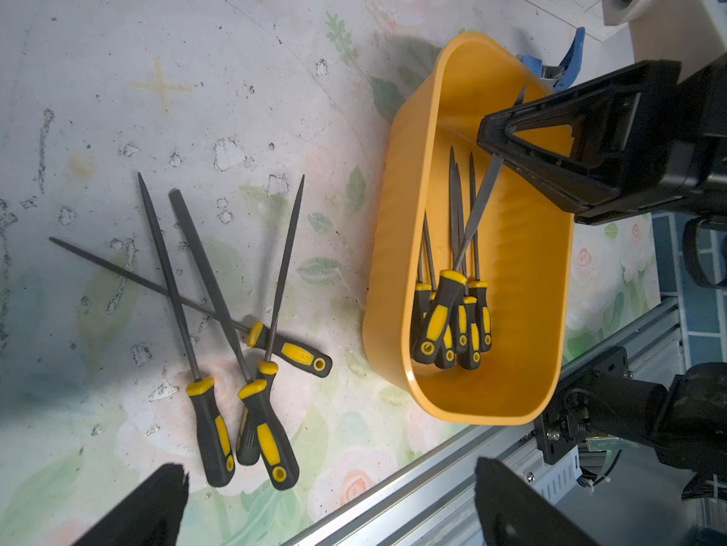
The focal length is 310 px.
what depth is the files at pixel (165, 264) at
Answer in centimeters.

About 16.4 centimeters.

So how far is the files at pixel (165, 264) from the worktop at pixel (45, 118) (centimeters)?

About 8.9 centimeters.

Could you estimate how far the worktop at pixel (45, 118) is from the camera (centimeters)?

About 14.3 centimeters.

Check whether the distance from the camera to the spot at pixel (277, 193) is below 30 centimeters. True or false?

True.

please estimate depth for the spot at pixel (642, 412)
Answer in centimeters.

About 32.2 centimeters.

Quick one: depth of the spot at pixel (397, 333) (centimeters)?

About 18.3 centimeters.

